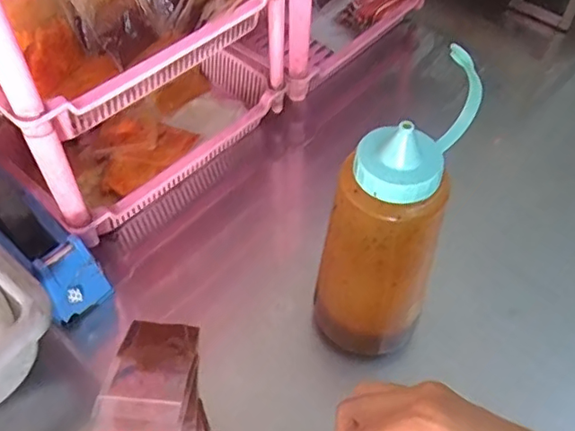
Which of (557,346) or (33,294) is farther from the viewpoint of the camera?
(557,346)

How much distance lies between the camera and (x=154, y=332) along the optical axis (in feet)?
1.738

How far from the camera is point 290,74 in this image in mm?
684

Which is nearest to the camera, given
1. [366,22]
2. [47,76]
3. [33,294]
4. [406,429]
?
[406,429]

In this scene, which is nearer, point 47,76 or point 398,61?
point 47,76

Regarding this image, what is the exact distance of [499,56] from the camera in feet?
2.911

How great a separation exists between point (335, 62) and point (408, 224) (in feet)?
1.364

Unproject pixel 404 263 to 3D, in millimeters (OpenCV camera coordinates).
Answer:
(84, 35, 409)

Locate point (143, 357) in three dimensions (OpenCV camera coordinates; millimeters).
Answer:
(-129, 127, 507)

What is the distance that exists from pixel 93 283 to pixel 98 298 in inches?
0.86

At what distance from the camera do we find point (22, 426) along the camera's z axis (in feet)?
1.727

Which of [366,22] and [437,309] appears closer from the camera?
[437,309]

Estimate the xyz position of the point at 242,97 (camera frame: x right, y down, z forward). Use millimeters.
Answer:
(-58, -150, 725)

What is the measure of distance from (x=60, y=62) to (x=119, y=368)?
28.1 centimetres

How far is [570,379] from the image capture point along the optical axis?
508mm

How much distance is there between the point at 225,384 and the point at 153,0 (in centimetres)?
38.4

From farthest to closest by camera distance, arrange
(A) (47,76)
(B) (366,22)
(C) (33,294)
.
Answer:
(B) (366,22) → (A) (47,76) → (C) (33,294)

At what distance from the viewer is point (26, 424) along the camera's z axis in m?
0.528

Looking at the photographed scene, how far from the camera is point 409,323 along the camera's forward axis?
1.557 ft

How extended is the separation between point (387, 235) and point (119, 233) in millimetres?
330

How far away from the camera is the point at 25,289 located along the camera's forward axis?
44.9 cm

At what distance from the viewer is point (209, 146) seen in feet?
2.060

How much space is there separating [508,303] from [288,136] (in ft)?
1.132
